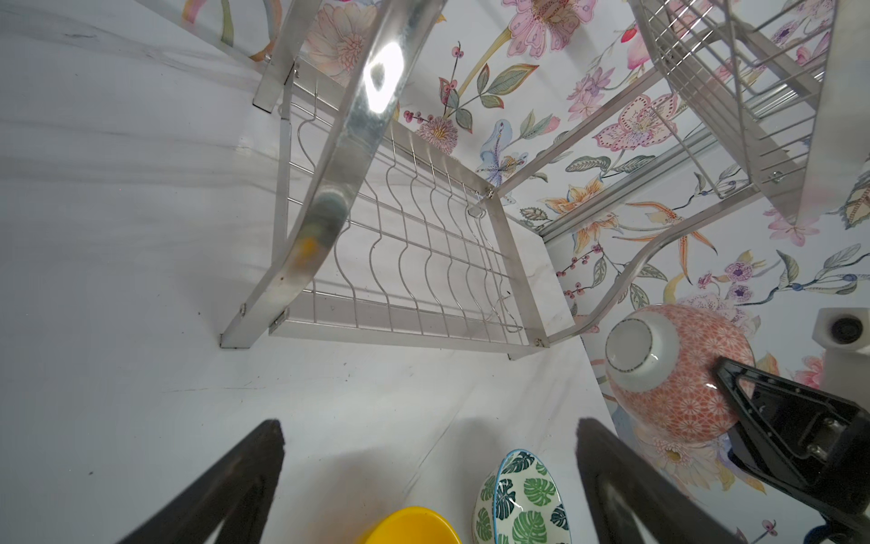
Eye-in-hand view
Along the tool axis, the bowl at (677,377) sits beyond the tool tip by 11.2 centimeters.
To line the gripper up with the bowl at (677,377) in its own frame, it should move 19.2 centimeters to the right and 9.1 centimeters down.
